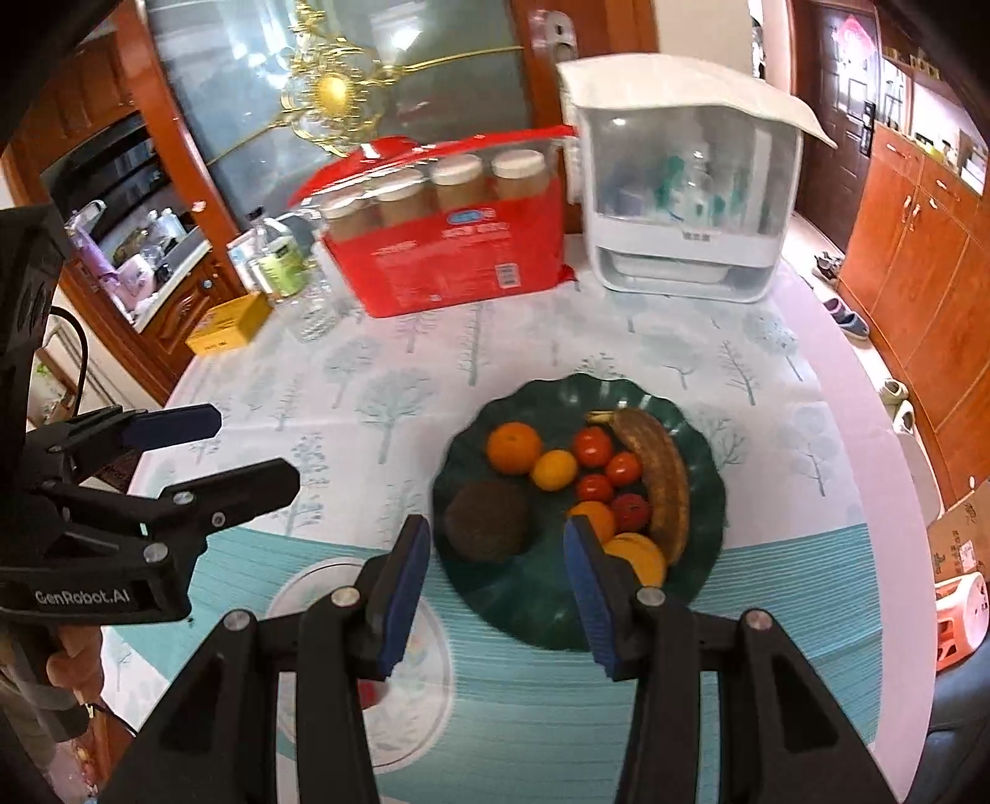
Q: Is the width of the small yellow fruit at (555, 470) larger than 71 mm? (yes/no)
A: No.
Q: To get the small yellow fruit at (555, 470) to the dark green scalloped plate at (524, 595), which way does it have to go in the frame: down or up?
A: Down.
